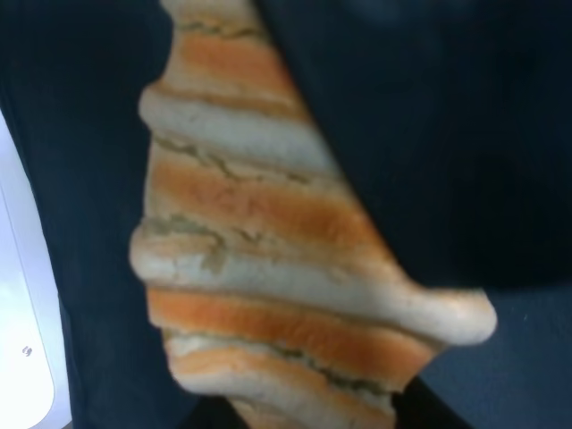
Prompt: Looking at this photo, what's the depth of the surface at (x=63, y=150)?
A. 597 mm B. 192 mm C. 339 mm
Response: C

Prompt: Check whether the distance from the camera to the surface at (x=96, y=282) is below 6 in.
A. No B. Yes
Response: A

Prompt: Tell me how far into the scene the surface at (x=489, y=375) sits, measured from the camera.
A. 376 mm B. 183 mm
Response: A

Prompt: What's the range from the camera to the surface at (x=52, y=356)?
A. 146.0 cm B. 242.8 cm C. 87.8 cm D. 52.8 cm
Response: D

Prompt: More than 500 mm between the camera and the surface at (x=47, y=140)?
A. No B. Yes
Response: A

